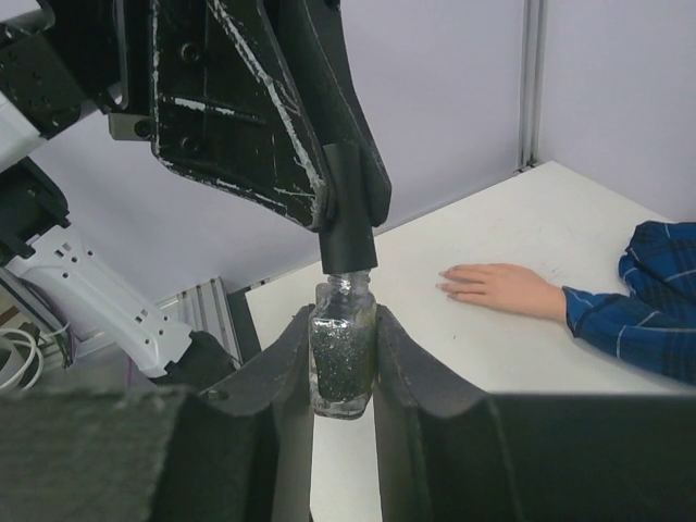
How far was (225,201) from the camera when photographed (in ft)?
2.51

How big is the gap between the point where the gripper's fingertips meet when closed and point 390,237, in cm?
68.8

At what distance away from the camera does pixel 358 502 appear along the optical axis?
0.48 m

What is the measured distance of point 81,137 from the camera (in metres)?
0.62

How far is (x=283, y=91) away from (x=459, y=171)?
2.833 ft

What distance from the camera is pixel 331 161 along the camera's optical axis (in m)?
0.11

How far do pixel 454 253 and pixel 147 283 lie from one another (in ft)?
1.88

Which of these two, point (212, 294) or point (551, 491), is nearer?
point (551, 491)

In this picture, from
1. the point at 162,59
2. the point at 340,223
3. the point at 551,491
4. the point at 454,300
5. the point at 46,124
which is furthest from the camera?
the point at 454,300

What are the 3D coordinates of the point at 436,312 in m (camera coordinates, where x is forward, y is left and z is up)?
(0.663, -0.137, -0.073)

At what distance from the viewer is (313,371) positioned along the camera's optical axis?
0.378 ft

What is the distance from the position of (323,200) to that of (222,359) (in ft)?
1.55

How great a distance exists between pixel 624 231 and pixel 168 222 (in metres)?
0.78

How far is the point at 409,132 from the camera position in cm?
82.3

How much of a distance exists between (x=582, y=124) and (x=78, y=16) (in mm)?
823

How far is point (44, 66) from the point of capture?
0.22 meters

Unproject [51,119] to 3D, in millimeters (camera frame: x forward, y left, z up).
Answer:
(257, 182, 90)

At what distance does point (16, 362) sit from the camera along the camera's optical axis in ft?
2.31

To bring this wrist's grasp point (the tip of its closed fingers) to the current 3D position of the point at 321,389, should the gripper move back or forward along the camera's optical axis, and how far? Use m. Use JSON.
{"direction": "back", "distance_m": 0.034}

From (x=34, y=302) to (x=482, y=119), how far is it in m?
0.91

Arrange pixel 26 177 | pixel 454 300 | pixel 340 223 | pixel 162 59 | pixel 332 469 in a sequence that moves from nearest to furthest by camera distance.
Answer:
pixel 340 223 → pixel 162 59 → pixel 26 177 → pixel 332 469 → pixel 454 300

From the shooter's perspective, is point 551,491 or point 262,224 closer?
point 551,491

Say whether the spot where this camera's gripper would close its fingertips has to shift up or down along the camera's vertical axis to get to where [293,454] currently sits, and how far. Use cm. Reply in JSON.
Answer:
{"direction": "down", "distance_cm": 2.1}

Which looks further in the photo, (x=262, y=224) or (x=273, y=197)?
(x=262, y=224)

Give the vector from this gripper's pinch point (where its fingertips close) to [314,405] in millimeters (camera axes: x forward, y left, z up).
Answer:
(-31, 8, -21)

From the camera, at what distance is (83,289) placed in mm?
431

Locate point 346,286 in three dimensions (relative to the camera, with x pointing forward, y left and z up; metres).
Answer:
(0.116, 0.001, -0.006)
